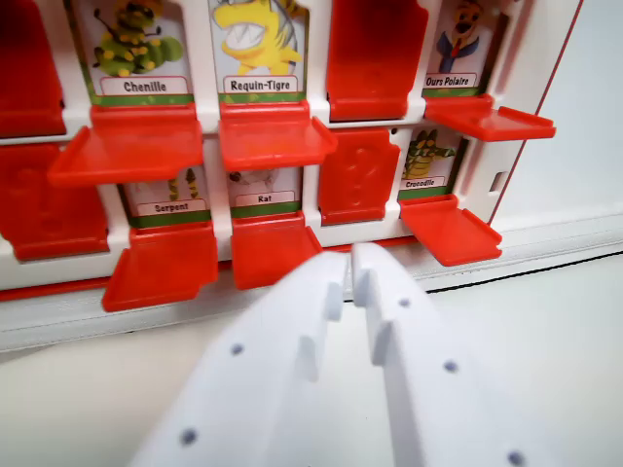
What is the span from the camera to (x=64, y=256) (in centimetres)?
10.8

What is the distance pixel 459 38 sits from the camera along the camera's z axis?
0.108 m

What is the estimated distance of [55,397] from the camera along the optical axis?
12.1 centimetres

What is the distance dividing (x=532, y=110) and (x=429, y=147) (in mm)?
36

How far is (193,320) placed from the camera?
0.434 ft

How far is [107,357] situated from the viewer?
0.417 feet

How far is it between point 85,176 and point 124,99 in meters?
0.039

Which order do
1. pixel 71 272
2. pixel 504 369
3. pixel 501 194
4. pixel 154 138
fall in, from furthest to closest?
pixel 504 369, pixel 501 194, pixel 71 272, pixel 154 138

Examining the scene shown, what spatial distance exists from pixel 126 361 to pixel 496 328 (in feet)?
0.544

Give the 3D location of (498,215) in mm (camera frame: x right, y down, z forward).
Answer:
(89, -3, 162)

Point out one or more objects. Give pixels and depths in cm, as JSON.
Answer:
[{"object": "Chenille", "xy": [144, 49], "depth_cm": 8.8}, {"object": "Serpent", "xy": [169, 195], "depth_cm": 11.1}, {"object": "white game board", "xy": [209, 117], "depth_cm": 9.3}, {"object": "pale tabletop", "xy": [545, 331], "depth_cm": 17.3}]

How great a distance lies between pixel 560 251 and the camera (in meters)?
0.171

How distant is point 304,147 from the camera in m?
0.080

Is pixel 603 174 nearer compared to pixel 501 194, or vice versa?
pixel 501 194

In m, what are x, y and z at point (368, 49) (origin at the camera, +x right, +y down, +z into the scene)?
(0.016, -0.049, 0.095)

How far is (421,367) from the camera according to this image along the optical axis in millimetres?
57

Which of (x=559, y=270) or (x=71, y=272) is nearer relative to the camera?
(x=71, y=272)

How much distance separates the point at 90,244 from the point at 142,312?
1.27 inches
